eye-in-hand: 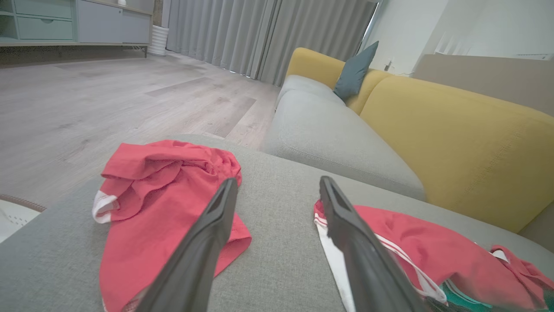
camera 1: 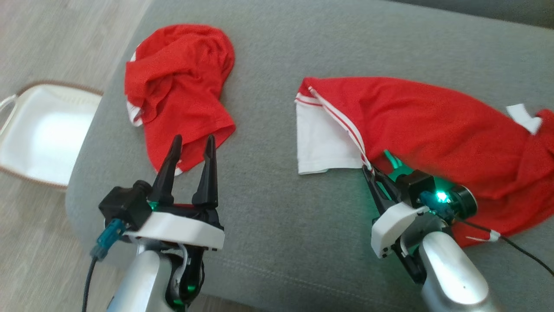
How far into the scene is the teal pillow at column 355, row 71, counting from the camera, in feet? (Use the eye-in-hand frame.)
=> 5.8ft
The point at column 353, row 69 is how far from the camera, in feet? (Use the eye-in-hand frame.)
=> 5.9ft
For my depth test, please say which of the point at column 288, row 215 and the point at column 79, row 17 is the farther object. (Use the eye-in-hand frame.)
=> The point at column 79, row 17
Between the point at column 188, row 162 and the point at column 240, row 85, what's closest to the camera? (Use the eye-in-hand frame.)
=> The point at column 188, row 162
